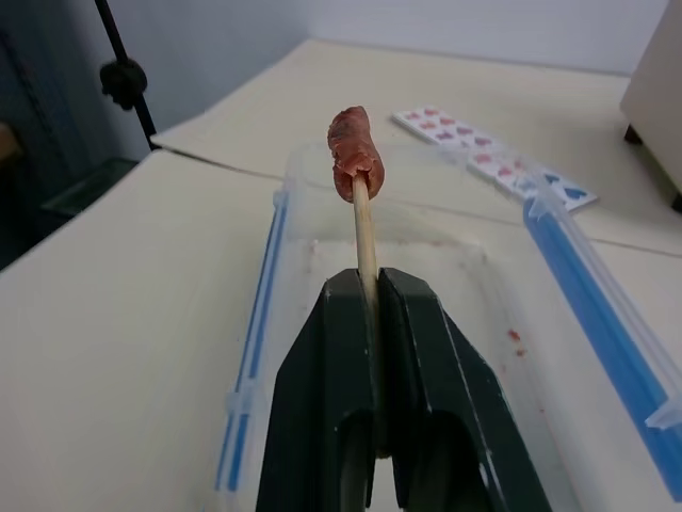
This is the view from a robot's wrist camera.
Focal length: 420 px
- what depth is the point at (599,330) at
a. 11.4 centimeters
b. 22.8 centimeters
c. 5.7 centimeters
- b
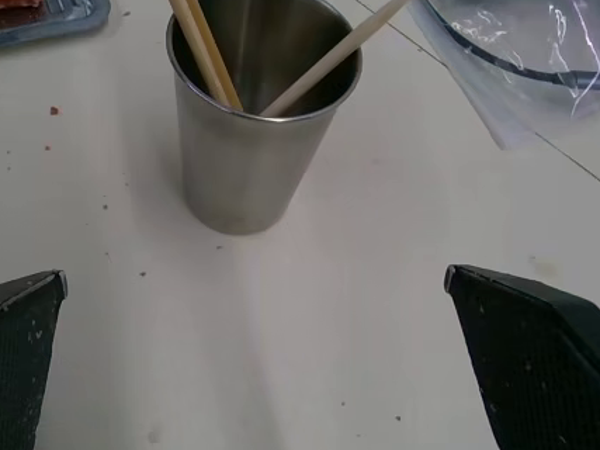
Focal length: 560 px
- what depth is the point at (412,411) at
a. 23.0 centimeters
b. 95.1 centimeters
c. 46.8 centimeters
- a
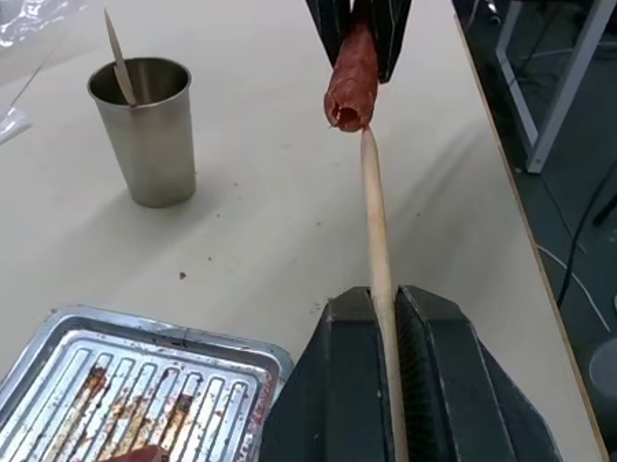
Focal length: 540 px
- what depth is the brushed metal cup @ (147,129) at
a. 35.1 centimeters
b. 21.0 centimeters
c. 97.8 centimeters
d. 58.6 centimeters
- a
